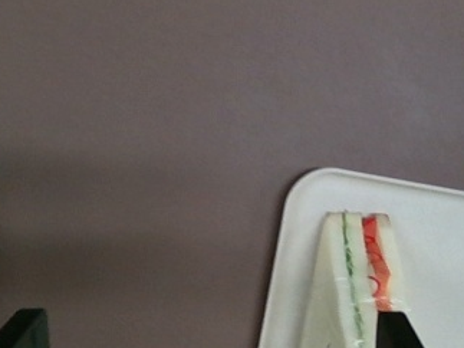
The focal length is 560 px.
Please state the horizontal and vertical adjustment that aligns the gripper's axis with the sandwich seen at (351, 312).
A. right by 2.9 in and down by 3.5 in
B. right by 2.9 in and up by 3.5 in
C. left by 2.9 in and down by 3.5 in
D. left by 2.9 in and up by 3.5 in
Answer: A
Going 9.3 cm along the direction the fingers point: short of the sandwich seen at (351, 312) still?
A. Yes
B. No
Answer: A
